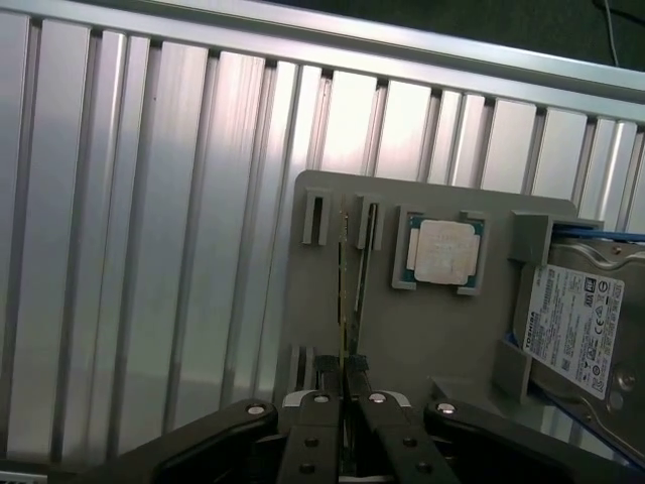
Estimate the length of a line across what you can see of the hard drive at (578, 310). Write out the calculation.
Physical span ≈ 10.2 cm
Endpoints: (578, 239), (578, 419)
Span in pixels = 419 - 239 = 180 px
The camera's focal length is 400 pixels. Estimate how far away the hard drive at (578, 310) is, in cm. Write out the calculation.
Depth = focal length * physical span / span in pixels = 400 * 10.2 / 180 = 22.7 cm
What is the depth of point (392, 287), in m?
0.283
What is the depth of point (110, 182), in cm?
27.6
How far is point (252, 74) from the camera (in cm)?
27.6
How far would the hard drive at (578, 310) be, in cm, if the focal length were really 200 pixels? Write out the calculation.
Depth = focal length * physical span / span in pixels = 200 * 10.2 / 180 = 11.3 cm
